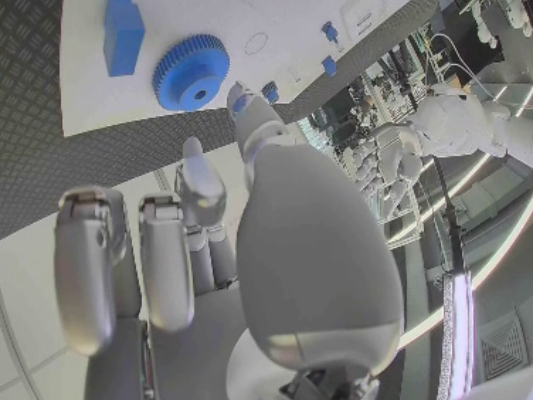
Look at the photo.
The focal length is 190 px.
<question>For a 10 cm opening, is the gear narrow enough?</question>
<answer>yes</answer>
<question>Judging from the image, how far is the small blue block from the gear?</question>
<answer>Best guess: 6.3 cm.</answer>
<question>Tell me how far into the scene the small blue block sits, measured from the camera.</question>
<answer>The depth is 5.5 cm.</answer>
